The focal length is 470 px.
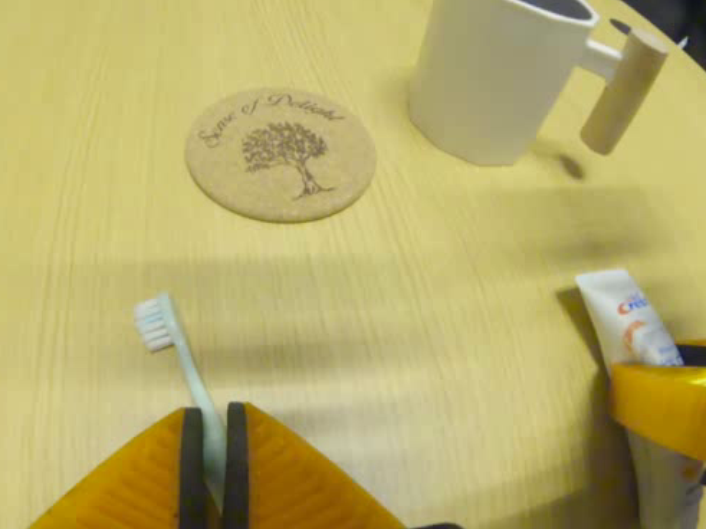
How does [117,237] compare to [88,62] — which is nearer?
[117,237]

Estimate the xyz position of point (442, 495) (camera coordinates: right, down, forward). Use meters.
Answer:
(0.042, 0.101, 0.159)

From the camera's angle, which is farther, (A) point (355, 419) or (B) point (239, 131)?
(B) point (239, 131)

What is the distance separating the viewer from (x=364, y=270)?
20.3 centimetres

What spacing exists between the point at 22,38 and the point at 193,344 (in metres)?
0.31

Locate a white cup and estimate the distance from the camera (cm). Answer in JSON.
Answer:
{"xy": [499, 58], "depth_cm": 19.6}

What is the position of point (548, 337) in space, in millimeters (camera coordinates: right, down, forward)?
(97, 39, 207)

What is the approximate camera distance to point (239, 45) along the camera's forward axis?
0.899 feet

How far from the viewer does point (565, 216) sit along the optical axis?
25.2 centimetres

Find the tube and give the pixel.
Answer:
(624, 321)

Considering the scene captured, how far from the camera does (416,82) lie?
0.25m

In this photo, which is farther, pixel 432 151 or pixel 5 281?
pixel 432 151

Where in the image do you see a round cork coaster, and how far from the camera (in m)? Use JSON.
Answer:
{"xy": [279, 153], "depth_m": 0.223}

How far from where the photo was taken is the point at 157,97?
9.20 inches

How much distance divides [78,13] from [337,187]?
286 millimetres

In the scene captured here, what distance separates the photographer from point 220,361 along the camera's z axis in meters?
0.17

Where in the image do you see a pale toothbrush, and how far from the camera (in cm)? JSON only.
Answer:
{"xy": [174, 327], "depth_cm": 16.4}

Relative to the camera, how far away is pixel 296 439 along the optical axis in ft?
0.41

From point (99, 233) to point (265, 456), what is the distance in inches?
5.38

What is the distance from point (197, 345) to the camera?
0.17 m

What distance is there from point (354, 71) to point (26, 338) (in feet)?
0.85
